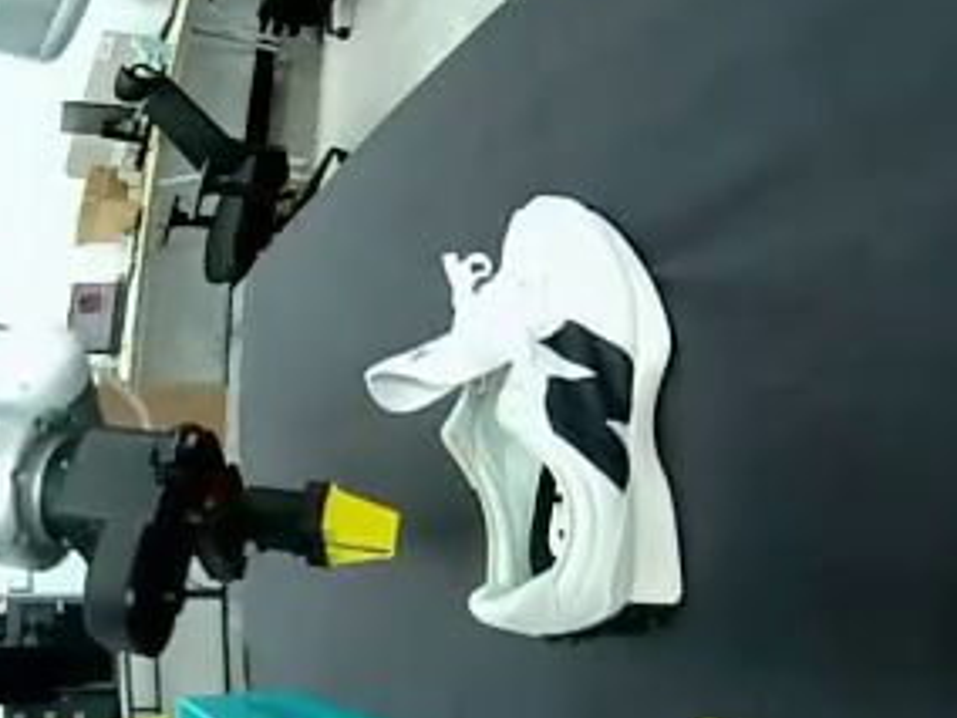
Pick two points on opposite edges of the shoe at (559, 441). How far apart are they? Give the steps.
Real size ≈ 25.7 cm
Endpoints: (473, 254), (638, 612)
Apparent size = sqrt((638 - 473)^2 + (612 - 254)^2) = 394 px
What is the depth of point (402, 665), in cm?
66.8
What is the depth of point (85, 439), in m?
0.355
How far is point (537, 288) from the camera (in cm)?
43.0
